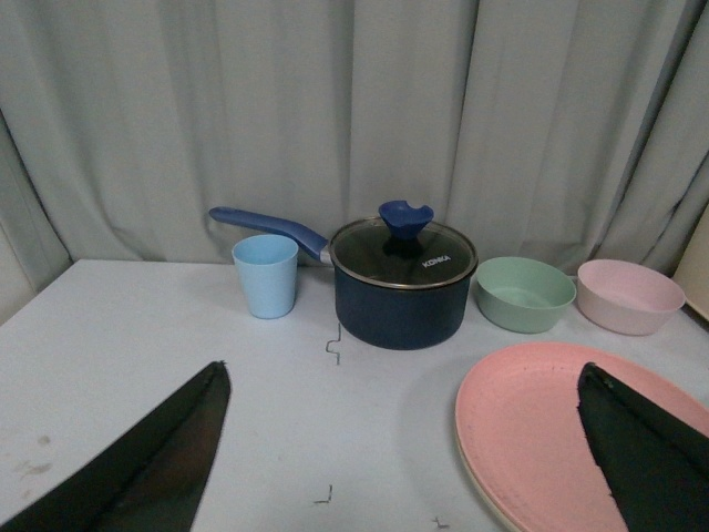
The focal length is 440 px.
Where along the depth axis is the surface at (x=472, y=511), counting from the camera? Use a full sentence.
Answer:
Judging by eye, the surface at (x=472, y=511) is 334 mm from the camera.
how far away is the surface at (x=28, y=143) from the camera in this shot
Use a full sentence.
Answer:
In this image, the depth of the surface at (x=28, y=143) is roughly 531 mm.
closer one? the surface at (x=31, y=425) / the surface at (x=192, y=354)
Use a full sentence.
Answer:
Measured from the camera, the closer of the surface at (x=31, y=425) and the surface at (x=192, y=354) is the surface at (x=31, y=425).
From the camera, how far is the surface at (x=184, y=454)? Use a full sentence.
Answer:
The z-distance from the camera to the surface at (x=184, y=454) is 80 mm.
Quick one: depth of the surface at (x=326, y=192)? Use a full sentence.
Answer:
Relative to the camera, the surface at (x=326, y=192) sits at a depth of 567 mm.
What's the distance between the surface at (x=192, y=354) and the surface at (x=28, y=143)? Use a full sentence.
Answer:
The actual distance between the surface at (x=192, y=354) and the surface at (x=28, y=143) is close to 329 mm.
Depth of the surface at (x=124, y=319) from the viewer? Use a full sentence.
Answer:
From where the picture was taken, the surface at (x=124, y=319) is about 541 mm away.
